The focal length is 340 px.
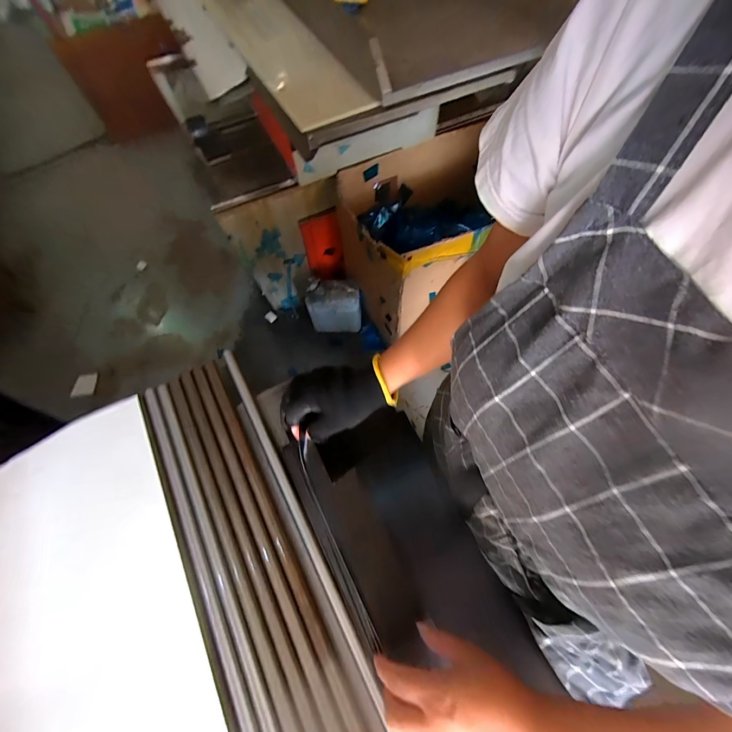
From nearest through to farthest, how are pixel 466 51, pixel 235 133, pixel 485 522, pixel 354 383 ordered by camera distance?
pixel 485 522, pixel 354 383, pixel 466 51, pixel 235 133

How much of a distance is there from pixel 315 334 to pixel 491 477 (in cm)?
144.5

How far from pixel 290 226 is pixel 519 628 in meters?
1.301

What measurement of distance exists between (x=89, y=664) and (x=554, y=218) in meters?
0.661

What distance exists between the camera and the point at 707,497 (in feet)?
0.478

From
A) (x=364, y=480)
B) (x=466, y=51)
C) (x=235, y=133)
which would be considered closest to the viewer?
(x=364, y=480)

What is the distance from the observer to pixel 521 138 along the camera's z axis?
210 millimetres

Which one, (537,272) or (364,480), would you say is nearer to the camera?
(537,272)

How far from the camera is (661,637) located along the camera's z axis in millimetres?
164

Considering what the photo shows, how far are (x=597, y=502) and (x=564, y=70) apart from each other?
23.2 centimetres

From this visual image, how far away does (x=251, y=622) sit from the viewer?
0.391 metres

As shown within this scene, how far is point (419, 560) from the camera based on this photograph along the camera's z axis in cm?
46.4

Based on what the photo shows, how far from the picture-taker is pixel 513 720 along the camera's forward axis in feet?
0.865

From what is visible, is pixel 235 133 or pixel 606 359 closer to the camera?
pixel 606 359

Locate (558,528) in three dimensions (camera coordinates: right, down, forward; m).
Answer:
(0.119, 0.100, 0.207)

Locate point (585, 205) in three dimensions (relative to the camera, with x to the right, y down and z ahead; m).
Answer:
(0.107, -0.078, 0.164)

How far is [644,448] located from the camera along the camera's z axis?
16.7cm

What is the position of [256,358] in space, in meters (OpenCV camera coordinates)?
(-0.539, -0.036, 1.660)

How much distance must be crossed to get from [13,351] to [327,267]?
1582 millimetres

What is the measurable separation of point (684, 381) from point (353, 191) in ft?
4.051

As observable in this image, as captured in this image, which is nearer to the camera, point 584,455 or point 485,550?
point 584,455

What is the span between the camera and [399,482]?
0.533 meters

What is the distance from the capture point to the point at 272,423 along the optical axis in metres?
0.479
